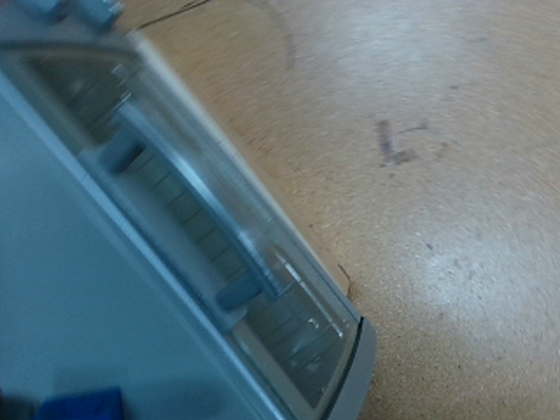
how far is the spot at [181, 18] from the spot at [515, 116] in real life
Give it in inches. Answer: 13.0 in.
How far does the spot at [380, 177] lie from the point of view of this shot, in inches? Answer: 20.3 in.
Where along the depth axis is the spot at [377, 58], counting from the camera, in inches? Answer: 19.9 in.
Is the spot at [67, 240] nearer the camera than the spot at [546, 261], or is it the reverse? Answer: The spot at [67, 240].
Which one is closer up, the spot at [223, 357] or the spot at [181, 18]? Answer: The spot at [223, 357].
Please estimate how far the spot at [380, 177] lies from the spot at [546, 261]. Give it in inches. Answer: 6.7 in.
